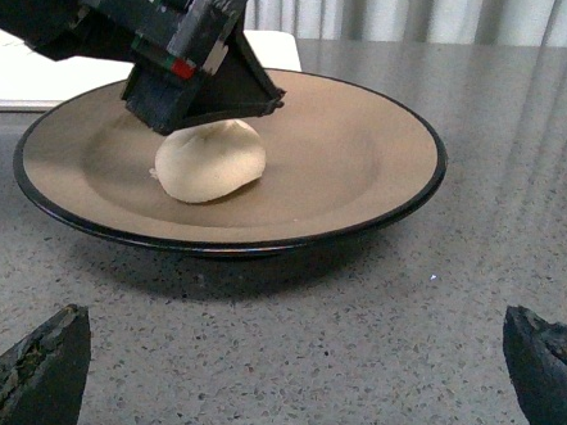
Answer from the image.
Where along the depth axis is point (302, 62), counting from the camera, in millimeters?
About 593 mm

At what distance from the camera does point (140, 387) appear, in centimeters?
About 19.2 cm

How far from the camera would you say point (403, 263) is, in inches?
About 10.6 in

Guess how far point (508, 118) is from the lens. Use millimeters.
About 458 mm

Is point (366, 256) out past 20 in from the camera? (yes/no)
No

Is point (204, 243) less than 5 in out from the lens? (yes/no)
No

